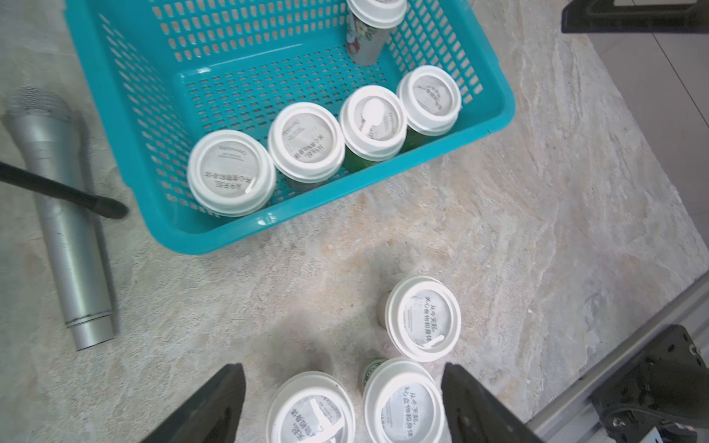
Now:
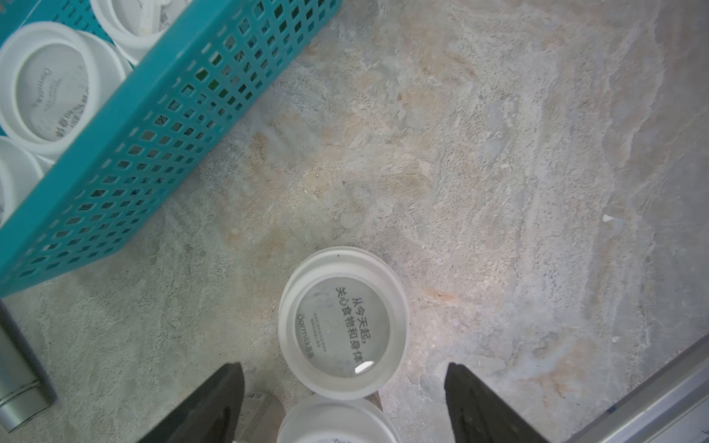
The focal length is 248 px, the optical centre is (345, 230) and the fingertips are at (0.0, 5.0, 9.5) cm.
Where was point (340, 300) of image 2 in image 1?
[425, 303]
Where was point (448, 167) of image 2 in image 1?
[461, 256]
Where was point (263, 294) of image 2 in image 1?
[337, 296]
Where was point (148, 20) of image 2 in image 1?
[366, 129]
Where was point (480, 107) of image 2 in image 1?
[481, 231]
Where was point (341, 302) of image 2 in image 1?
[425, 305]
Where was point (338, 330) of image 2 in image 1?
[420, 321]
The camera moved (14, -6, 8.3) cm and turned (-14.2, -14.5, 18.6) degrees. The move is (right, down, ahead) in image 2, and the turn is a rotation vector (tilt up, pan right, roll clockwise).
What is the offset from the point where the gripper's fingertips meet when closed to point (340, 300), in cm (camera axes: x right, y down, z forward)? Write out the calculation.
Same point in image 1: (425, 303)
Lens distortion: small
Corrected for the turn = (425, 303) rotated by (14.2, 14.5, -18.6) degrees = (510, 203)
Parallax in x = 510 - 340 = 170 px
Pixels from centre = 510 - 345 = 165 px
Depth = (focal length × move right - pixels from centre × move ahead) / parallax = (248 × 14 - 165 × 8.3) / 170 = (3472 - 1369.5) / 170 = 2102.5 / 170 = 12.4 cm
Right of the camera ≈ -0.3 cm
Down from the camera ≈ 3.3 cm
From the fingertips = (right, down, depth) - fingertips = (-0.3, 3.3, 12.4) - (0.0, 5.0, 9.5) = (-0.3, -1.7, 2.9) cm
Between the fingers? no
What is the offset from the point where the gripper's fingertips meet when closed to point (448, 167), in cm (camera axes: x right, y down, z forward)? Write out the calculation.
Same point in image 1: (461, 256)
Lens distortion: small
Corrected for the turn = (461, 256) rotated by (14.2, 14.5, -18.6) degrees = (546, 136)
Parallax in x = 546 - 448 = 98 px
Pixels from centre = 546 - 345 = 201 px
Depth = (focal length × move right - pixels from centre × move ahead) / parallax = (248 × 14 - 201 × 8.3) / 98 = (3472 - 1668.3) / 98 = 1803.7 / 98 = 18.4 cm
Right of the camera ≈ 7.6 cm
Down from the camera ≈ -4.3 cm
From the fingertips = (right, down, depth) - fingertips = (7.6, -4.3, 18.4) - (0.0, 5.0, 9.5) = (7.6, -9.3, 8.9) cm
Between the fingers? no
